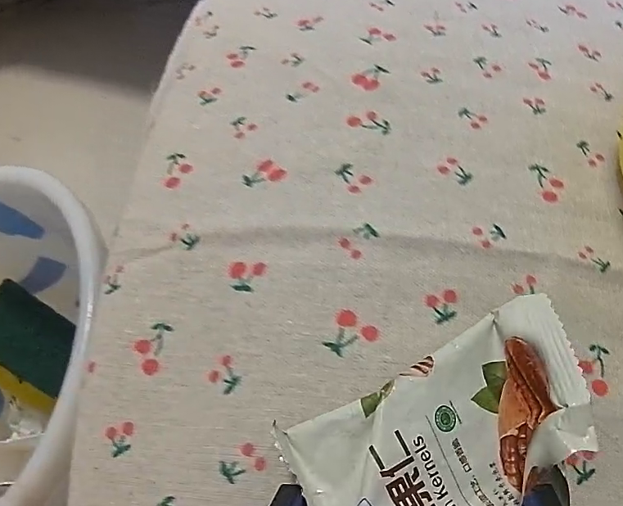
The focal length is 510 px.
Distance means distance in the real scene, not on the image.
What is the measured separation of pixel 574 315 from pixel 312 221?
9.6cm

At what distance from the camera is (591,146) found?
0.19m

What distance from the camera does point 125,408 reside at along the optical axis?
0.508ft

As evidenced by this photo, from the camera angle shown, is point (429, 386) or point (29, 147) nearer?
point (429, 386)

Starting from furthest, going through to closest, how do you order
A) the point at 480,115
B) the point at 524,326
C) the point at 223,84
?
the point at 223,84, the point at 480,115, the point at 524,326

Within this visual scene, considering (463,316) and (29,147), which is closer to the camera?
(463,316)

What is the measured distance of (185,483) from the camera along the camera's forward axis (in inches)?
5.44

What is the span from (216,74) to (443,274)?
154 millimetres

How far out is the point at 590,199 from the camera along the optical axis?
177 mm

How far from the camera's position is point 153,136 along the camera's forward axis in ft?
0.73

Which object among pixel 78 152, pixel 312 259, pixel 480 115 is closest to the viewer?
pixel 312 259

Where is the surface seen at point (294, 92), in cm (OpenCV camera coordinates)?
(-1.0, -7.3, 22.0)

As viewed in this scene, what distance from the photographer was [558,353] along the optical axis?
119mm

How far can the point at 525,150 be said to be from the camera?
7.51 inches

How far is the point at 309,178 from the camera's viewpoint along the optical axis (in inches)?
7.47

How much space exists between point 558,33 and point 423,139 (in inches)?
4.90

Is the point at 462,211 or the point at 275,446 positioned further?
the point at 462,211

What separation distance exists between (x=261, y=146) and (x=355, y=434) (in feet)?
0.41

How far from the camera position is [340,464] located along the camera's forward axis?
0.398 feet

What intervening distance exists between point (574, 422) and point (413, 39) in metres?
0.20

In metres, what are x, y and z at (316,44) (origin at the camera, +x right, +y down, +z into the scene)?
(-0.002, -0.105, 0.238)

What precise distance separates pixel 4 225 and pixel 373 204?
0.22 metres

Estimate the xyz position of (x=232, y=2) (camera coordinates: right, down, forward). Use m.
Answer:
(-0.055, -0.155, 0.280)
